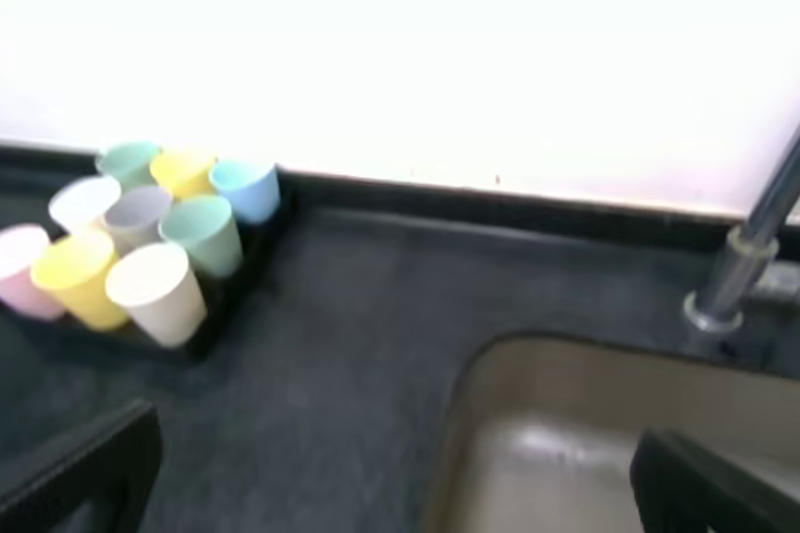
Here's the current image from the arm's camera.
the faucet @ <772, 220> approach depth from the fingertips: 280 millimetres
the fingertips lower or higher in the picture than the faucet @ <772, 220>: lower
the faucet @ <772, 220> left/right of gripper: right
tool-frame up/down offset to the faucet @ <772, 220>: 71 millimetres down
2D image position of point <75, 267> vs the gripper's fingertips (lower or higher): higher
